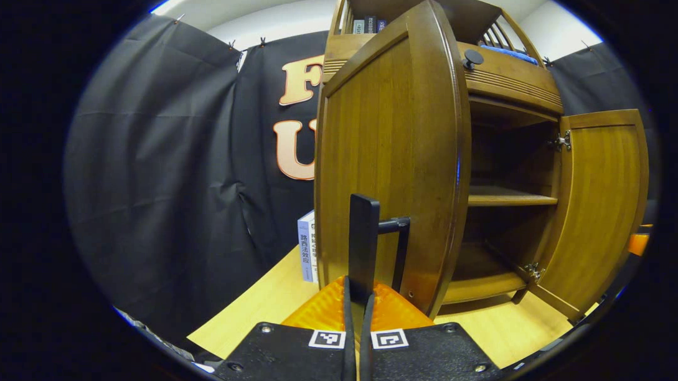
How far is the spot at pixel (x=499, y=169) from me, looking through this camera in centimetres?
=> about 52.1 centimetres
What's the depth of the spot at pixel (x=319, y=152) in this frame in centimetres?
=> about 35.8 centimetres
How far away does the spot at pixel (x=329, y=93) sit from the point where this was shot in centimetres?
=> about 31.7 centimetres
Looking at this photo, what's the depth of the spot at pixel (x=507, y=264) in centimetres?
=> about 42.2 centimetres
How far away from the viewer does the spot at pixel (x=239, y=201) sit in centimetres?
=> about 95.5 centimetres
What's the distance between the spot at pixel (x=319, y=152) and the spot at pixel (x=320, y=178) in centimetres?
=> about 5.3 centimetres
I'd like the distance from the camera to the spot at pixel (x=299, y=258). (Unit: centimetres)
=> about 78.1 centimetres
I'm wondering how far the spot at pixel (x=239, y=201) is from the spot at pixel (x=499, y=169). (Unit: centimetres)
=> about 116.6 centimetres
